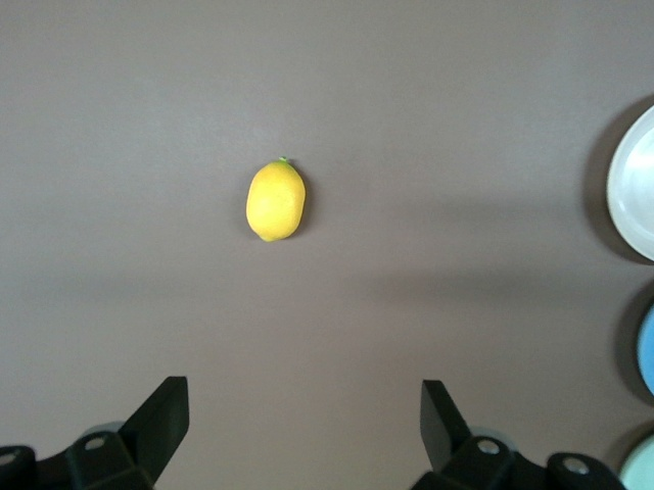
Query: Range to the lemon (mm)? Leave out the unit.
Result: 414
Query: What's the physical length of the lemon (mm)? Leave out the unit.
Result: 97
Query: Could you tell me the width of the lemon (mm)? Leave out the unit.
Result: 57
